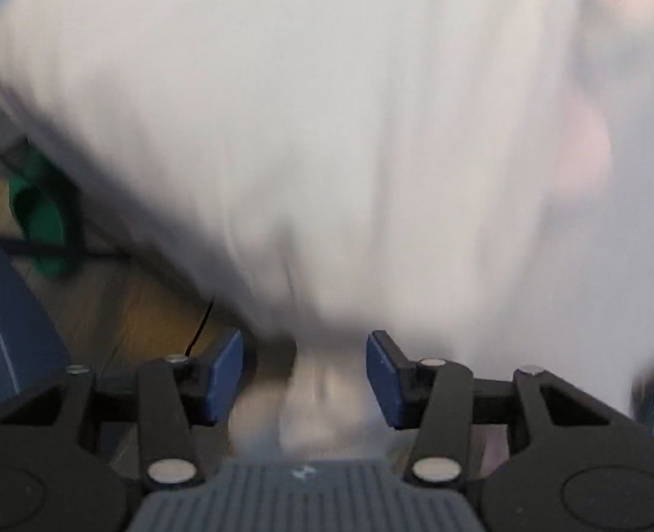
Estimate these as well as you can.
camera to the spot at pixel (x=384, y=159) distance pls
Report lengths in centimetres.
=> Around 21.2 centimetres.
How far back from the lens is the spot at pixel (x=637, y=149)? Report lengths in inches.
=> Around 8.3 inches.
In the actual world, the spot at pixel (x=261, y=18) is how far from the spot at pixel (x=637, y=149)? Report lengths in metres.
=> Around 0.229 metres.
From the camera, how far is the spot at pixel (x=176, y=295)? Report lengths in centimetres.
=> Around 68.3 centimetres.
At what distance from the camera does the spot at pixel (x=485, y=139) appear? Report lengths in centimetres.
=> Around 21.2 centimetres.
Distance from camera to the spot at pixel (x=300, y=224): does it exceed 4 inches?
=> Yes.
